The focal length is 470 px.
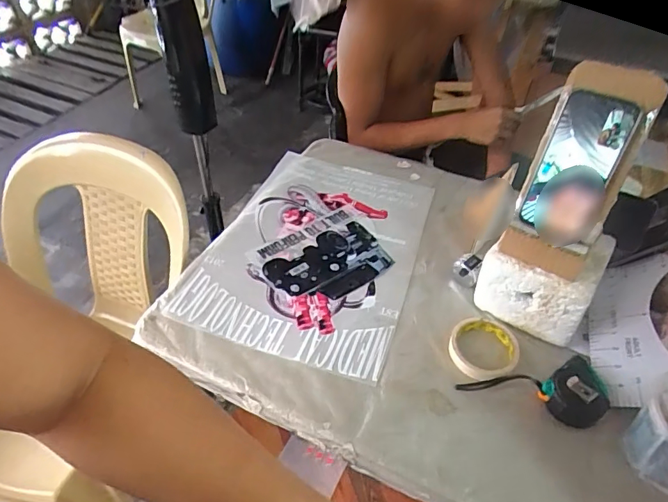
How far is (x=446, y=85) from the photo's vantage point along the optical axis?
85.78 inches

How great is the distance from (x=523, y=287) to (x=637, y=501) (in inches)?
10.70

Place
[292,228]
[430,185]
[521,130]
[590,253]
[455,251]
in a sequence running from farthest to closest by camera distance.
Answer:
[521,130], [430,185], [292,228], [455,251], [590,253]

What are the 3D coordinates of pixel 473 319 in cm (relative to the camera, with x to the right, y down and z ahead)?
(20.5, 10.0, 69.3)

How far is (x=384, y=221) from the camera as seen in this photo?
859mm

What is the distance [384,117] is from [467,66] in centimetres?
128.6

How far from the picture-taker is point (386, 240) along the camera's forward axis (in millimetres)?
834

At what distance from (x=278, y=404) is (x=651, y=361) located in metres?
0.480

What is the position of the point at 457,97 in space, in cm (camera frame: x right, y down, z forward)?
(57.8, -71.9, 220.2)

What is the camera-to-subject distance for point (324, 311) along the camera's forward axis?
2.329 feet

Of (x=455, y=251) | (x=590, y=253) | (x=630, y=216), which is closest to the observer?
(x=590, y=253)

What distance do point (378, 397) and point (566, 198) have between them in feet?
1.114

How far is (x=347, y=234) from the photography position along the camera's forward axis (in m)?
0.842

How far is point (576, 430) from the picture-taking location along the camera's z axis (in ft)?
1.911

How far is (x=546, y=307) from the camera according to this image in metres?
0.640

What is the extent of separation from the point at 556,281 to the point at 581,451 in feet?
0.678

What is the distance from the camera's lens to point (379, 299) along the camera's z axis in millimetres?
733

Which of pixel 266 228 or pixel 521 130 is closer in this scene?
pixel 266 228

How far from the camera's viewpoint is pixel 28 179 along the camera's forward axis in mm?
969

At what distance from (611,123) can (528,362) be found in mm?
319

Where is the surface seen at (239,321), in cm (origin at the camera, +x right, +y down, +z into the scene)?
(-13.8, 10.4, 69.0)

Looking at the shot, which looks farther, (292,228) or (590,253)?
(292,228)

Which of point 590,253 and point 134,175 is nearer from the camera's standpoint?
point 590,253
